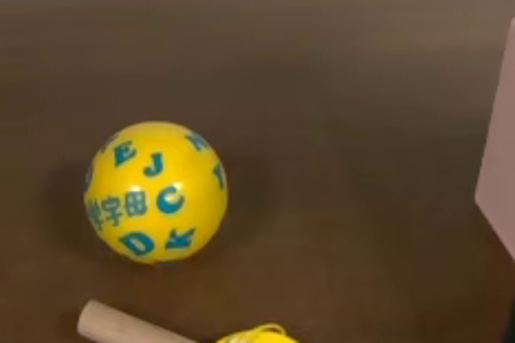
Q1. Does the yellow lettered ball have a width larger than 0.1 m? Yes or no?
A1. no

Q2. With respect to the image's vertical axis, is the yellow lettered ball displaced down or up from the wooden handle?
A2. up

